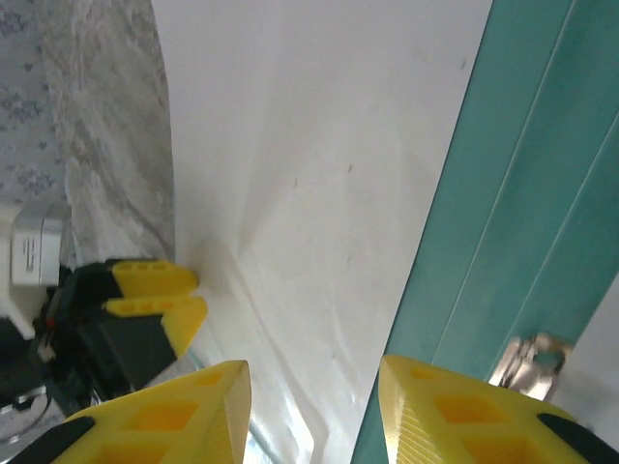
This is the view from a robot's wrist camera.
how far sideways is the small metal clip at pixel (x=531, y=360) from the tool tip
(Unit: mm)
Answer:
right: 73 millimetres
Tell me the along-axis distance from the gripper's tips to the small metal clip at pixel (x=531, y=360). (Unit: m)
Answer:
0.025 metres
